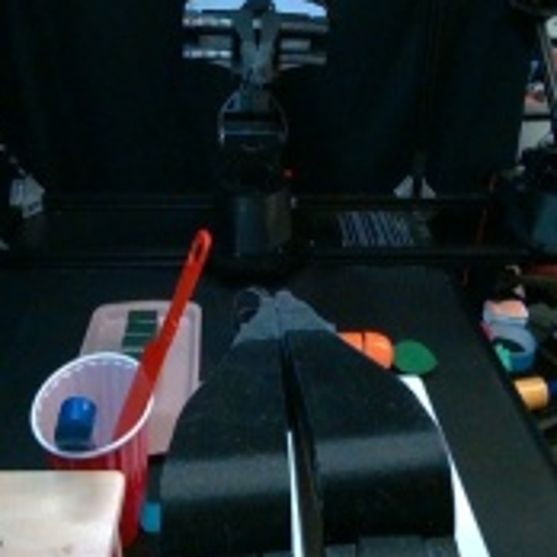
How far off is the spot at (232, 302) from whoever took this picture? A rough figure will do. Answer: approx. 69 centimeters
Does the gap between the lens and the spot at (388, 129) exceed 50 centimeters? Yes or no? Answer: yes
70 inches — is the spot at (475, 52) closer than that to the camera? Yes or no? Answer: yes
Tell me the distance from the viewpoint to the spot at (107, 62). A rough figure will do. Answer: approx. 84 centimeters
